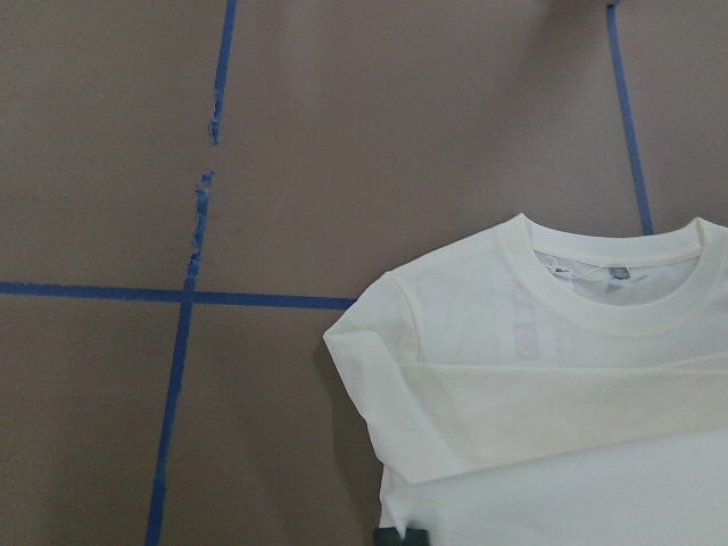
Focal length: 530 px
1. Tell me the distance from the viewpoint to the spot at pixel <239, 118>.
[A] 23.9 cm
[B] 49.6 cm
B
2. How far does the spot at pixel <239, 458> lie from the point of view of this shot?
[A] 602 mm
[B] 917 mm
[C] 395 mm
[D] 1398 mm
C
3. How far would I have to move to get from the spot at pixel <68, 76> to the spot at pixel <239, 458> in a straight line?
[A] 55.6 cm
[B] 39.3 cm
B
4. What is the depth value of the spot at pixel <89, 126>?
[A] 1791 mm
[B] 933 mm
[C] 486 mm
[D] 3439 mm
C
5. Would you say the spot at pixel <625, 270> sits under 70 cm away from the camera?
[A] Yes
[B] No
A
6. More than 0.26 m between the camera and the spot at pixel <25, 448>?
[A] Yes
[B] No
A
